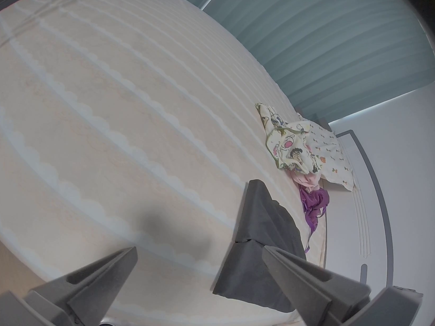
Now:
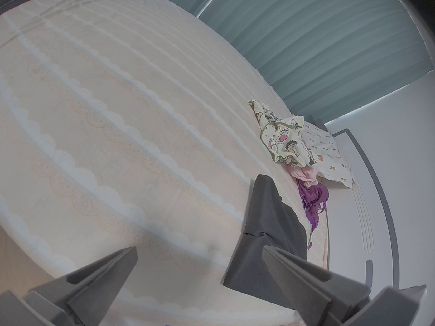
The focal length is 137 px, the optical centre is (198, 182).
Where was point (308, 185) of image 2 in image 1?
[310, 190]
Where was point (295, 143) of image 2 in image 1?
[300, 151]
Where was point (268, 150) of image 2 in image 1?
[272, 157]
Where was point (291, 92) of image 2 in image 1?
[297, 89]
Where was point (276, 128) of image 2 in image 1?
[281, 133]
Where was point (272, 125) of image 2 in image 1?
[278, 130]
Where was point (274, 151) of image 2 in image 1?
[278, 158]
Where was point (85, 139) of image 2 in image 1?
[89, 165]
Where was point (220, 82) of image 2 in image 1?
[227, 85]
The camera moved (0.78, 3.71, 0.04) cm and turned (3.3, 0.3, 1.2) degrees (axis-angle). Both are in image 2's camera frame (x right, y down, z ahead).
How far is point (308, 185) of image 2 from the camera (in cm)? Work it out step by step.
Same point in image 1: (310, 190)
Lens distortion: too large to triangulate
Depth: about 43.8 cm
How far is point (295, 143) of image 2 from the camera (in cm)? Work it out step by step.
Same point in image 1: (300, 151)
Lens distortion: too large to triangulate
Depth: about 33.1 cm
